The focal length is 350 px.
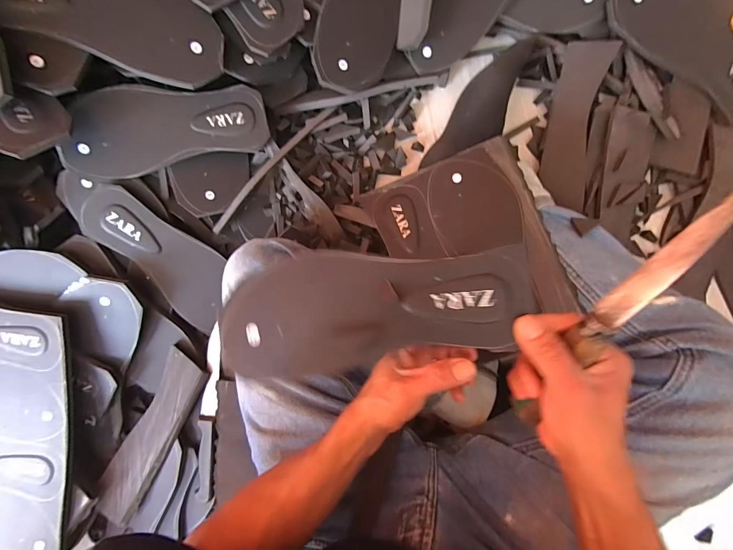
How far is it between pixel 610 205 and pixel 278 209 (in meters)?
0.455

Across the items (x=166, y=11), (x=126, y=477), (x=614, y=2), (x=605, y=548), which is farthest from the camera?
(x=126, y=477)

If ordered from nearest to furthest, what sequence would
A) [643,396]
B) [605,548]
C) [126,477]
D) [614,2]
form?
[605,548], [643,396], [614,2], [126,477]

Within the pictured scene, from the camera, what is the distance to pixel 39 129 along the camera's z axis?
392 mm

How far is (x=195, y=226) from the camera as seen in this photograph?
49.2 centimetres

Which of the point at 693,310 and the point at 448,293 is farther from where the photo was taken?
the point at 693,310

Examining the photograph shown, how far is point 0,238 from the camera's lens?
415 millimetres

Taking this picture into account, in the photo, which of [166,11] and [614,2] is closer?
[166,11]

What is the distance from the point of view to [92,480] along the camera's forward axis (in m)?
0.487

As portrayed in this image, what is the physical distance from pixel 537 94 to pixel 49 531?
0.903m

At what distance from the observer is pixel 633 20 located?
447 mm

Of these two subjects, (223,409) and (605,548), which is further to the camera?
(223,409)

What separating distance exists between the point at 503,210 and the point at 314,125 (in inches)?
11.14

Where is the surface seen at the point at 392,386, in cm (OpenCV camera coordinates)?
(2.1, 9.1, 28.2)

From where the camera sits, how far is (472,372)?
0.872 feet

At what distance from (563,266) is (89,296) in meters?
0.592

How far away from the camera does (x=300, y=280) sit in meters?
0.291

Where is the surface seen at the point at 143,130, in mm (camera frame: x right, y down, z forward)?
(-285, -184, 443)

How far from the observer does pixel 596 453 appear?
0.775 feet

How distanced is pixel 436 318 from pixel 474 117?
30.8 cm

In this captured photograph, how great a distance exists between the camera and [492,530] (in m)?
0.363

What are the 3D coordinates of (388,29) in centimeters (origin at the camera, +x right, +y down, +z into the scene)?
(2.9, -32.0, 45.3)

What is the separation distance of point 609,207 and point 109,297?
0.671 m
